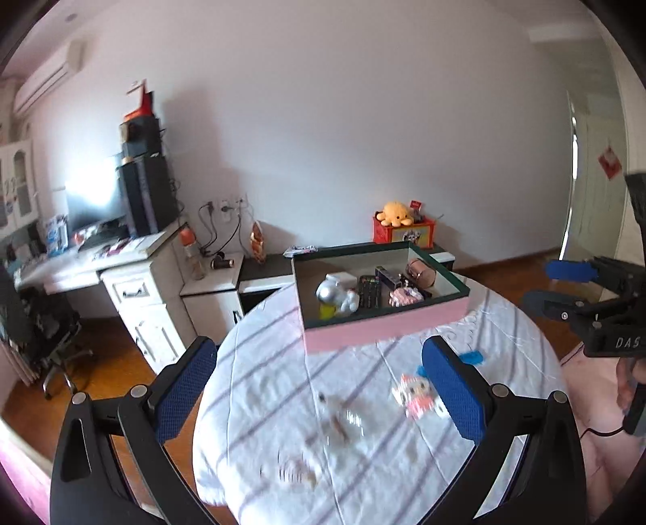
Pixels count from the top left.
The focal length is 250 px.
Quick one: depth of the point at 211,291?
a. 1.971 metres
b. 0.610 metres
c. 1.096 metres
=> c
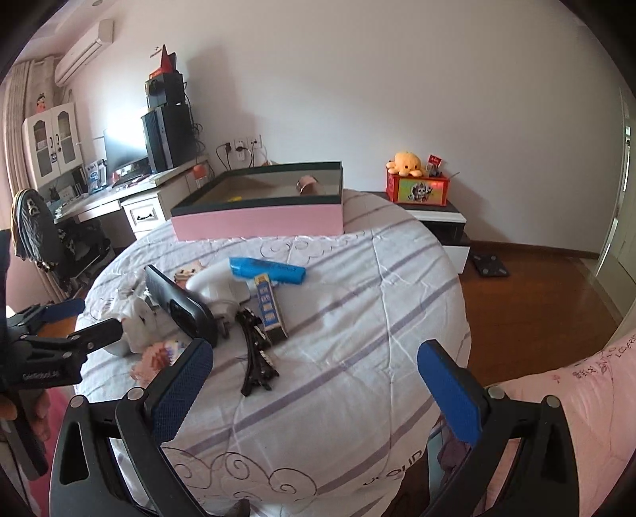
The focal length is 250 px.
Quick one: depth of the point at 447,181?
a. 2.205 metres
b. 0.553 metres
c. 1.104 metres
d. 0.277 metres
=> c
